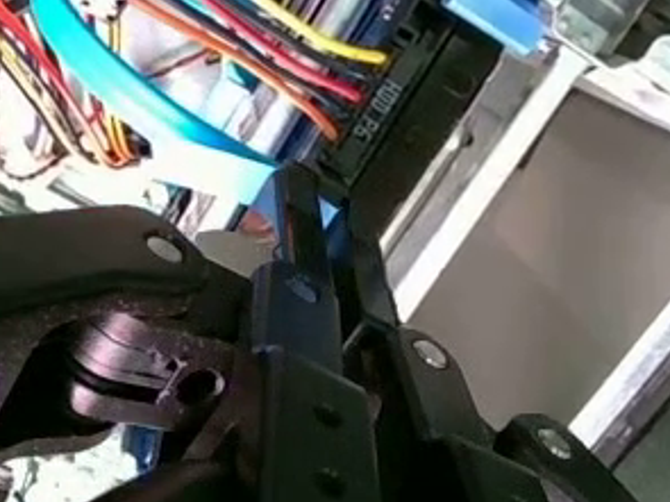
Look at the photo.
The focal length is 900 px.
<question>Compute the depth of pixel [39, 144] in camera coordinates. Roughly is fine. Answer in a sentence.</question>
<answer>In camera coordinates, pixel [39, 144] has a depth of 29 cm.</answer>
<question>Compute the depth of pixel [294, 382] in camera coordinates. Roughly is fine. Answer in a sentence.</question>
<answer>In camera coordinates, pixel [294, 382] has a depth of 9 cm.</answer>
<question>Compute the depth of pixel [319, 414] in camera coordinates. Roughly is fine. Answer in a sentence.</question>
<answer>In camera coordinates, pixel [319, 414] has a depth of 9 cm.</answer>
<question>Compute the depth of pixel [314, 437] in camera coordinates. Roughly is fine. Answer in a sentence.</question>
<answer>In camera coordinates, pixel [314, 437] has a depth of 9 cm.</answer>
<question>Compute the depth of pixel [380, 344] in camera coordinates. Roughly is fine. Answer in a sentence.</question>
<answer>In camera coordinates, pixel [380, 344] has a depth of 13 cm.</answer>
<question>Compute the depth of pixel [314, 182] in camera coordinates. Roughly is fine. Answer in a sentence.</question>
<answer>In camera coordinates, pixel [314, 182] has a depth of 16 cm.</answer>
